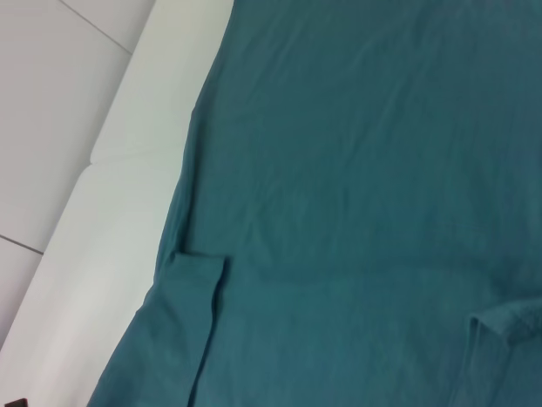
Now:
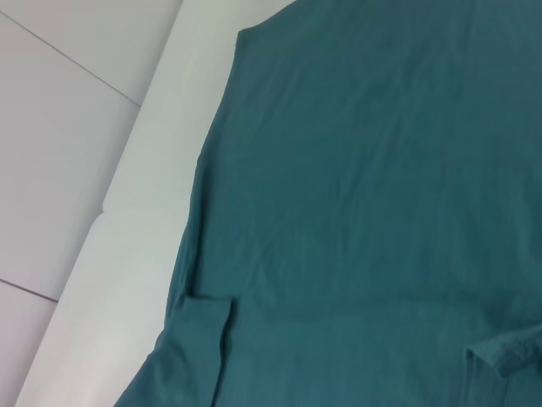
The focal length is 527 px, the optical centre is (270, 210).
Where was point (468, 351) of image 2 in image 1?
[472, 319]
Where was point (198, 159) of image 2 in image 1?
[192, 112]
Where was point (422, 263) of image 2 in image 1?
[426, 228]
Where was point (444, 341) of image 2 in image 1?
[446, 307]
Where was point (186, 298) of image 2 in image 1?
[176, 255]
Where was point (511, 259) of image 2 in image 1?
[521, 226]
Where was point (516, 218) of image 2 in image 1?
[529, 184]
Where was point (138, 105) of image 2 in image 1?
[129, 52]
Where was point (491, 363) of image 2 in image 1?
[499, 332]
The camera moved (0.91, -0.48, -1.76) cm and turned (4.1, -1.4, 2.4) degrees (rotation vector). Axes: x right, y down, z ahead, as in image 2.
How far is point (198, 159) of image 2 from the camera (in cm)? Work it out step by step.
Match in image 1: (192, 112)
Lens distortion: small
Corrected for the turn = (192, 112) rotated by (-4.1, 1.4, -2.4) degrees = (203, 154)
Disparity in x = 203 − 198 = 5 px, too small to triangulate
Depth by eye ≈ 71.6 cm
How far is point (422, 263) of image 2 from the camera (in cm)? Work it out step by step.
Match in image 1: (426, 228)
Lens distortion: small
Corrected for the turn = (426, 228) rotated by (-4.1, 1.4, -2.4) degrees = (442, 259)
Disparity in x = 442 − 422 = 20 px
Pixels from centre = 442 − 270 = 172 px
Depth = (focal length × move right − pixels from centre × move ahead) ÷ disparity = (527 × 0.91 − 172 × (-1.76)) ÷ 20 = (479.57 − (-302.72)) ÷ 20 = 782.29 ÷ 20 = 39.1 cm
